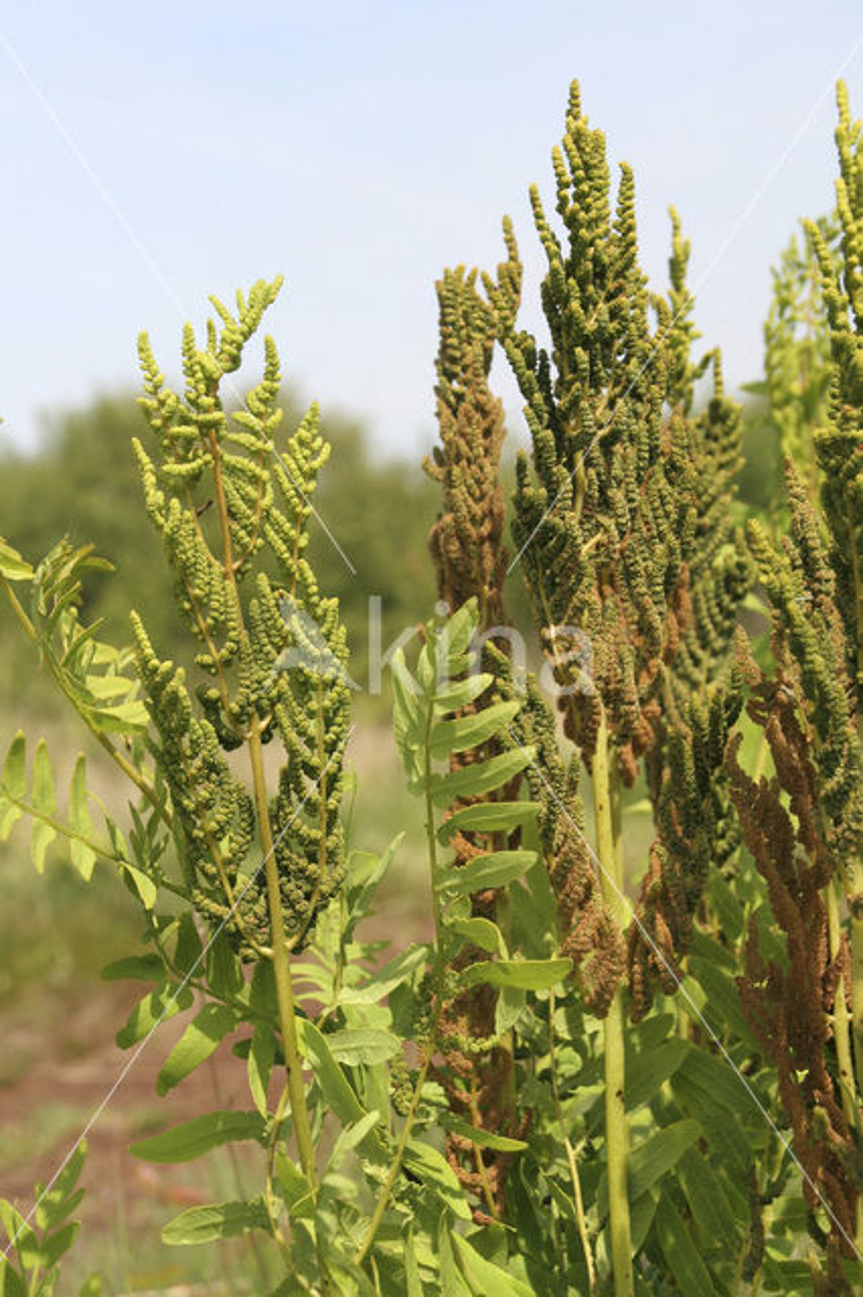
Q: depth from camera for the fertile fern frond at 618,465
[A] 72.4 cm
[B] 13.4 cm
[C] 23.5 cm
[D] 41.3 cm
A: A
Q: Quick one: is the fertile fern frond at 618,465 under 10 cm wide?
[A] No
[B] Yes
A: B
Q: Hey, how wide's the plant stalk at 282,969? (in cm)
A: 0.4 cm
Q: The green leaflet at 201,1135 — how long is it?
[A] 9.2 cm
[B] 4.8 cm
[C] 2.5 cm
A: B
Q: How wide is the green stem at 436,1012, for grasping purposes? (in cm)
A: 0.3 cm
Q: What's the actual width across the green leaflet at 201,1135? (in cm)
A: 1.3 cm
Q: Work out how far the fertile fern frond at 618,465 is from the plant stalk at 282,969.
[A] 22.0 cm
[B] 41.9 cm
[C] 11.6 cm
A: A
